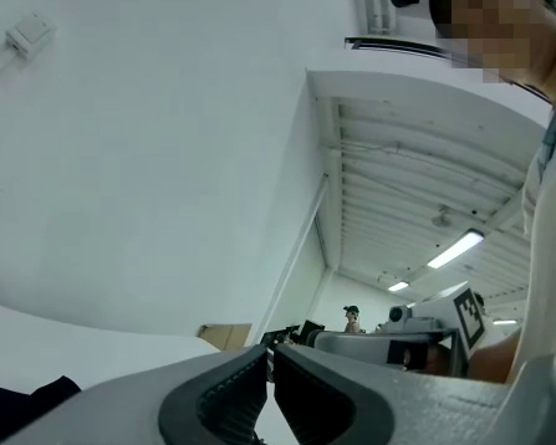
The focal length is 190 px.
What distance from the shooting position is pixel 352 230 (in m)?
3.276

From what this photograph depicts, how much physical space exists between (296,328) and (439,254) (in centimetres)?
301.7

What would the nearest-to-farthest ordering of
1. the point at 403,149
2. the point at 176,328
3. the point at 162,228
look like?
the point at 162,228
the point at 176,328
the point at 403,149

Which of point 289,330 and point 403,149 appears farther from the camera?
point 289,330

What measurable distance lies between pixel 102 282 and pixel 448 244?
3482 mm

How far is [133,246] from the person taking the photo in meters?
0.488

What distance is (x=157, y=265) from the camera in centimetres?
57.5

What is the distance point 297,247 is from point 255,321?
790mm

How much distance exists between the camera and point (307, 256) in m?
3.122

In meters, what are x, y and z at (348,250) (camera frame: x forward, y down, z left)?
(3.948, 0.587, -1.558)

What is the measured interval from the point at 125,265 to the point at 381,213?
9.319 ft

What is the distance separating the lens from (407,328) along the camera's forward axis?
158 millimetres

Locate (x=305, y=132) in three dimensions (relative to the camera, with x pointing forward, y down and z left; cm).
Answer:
(139.5, -69.2, -20.7)

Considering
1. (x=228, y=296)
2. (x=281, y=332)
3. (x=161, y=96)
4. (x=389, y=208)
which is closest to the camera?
(x=161, y=96)

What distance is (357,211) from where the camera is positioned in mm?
2781

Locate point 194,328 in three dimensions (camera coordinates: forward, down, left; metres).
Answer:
(0.790, 0.519, 0.418)

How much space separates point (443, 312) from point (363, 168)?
2.207 meters

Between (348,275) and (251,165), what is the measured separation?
4.197 m

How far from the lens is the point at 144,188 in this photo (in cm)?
49.4

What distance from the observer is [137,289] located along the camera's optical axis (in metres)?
0.510

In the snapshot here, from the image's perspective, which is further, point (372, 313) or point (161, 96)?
point (372, 313)

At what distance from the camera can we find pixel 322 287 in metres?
4.219

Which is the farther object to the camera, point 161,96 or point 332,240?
point 332,240
